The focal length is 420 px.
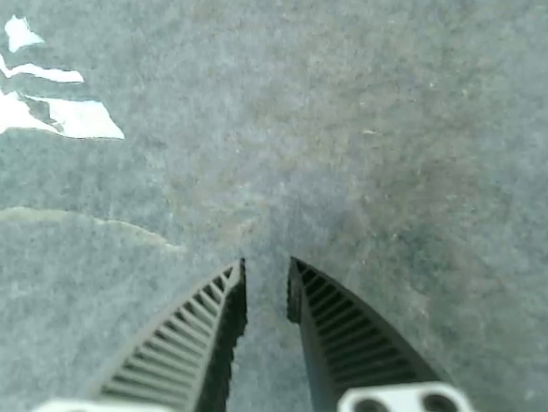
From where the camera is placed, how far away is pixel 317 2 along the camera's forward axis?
185mm

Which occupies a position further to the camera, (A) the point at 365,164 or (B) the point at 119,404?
(A) the point at 365,164

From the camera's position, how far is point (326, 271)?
0.16 m

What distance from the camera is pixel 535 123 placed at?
16.8 cm

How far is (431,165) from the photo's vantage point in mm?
164

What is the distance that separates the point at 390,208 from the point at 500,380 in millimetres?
69

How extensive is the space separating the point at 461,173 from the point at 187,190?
4.19 inches

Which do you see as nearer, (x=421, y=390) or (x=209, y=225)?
(x=421, y=390)

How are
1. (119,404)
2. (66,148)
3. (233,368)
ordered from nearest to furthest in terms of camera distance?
(119,404) < (233,368) < (66,148)

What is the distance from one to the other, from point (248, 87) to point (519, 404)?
153mm

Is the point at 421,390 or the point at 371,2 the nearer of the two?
the point at 421,390

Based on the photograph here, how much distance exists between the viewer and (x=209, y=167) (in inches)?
6.58

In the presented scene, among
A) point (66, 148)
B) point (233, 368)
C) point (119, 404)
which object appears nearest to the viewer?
point (119, 404)

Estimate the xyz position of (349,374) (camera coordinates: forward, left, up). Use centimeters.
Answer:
(8.6, -1.5, -3.4)

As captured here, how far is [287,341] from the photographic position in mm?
150

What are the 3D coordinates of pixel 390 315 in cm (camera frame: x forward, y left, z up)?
(15.1, -4.1, -3.9)

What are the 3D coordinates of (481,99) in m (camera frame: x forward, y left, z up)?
(0.171, -0.084, 0.043)

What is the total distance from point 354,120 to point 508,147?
0.06 meters

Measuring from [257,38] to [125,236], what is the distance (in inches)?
3.88

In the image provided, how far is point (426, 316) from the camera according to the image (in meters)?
0.15

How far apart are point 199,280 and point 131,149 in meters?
0.06

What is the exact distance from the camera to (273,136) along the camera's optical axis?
0.17m

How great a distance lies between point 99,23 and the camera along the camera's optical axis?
7.33 inches
